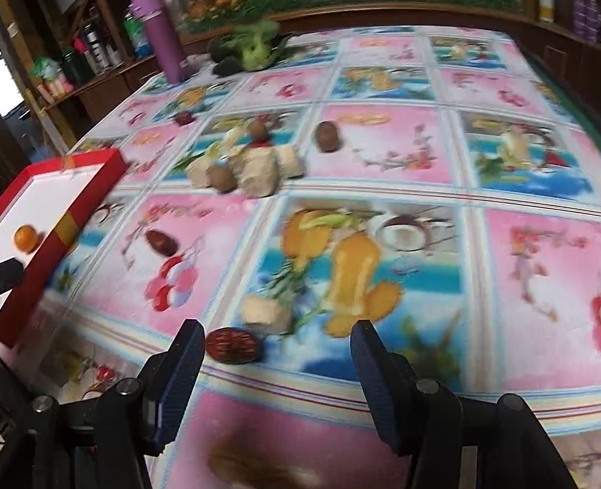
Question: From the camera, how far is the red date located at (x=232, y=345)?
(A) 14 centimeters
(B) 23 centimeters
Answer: A

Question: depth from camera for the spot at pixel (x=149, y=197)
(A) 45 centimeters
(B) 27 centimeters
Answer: B

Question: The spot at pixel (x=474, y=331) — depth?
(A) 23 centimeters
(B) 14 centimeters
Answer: B

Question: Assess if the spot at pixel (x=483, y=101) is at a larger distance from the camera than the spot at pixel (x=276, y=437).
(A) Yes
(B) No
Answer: A

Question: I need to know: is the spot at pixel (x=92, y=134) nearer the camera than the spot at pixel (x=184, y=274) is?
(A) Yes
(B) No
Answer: B

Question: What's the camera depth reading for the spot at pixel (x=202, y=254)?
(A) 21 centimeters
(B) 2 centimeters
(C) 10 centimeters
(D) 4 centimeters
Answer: A

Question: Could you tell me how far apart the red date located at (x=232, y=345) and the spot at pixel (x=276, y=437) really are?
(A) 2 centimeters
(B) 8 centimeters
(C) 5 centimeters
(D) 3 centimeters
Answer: C

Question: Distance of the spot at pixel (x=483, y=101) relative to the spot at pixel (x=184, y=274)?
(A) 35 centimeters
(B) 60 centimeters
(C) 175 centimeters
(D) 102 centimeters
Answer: A

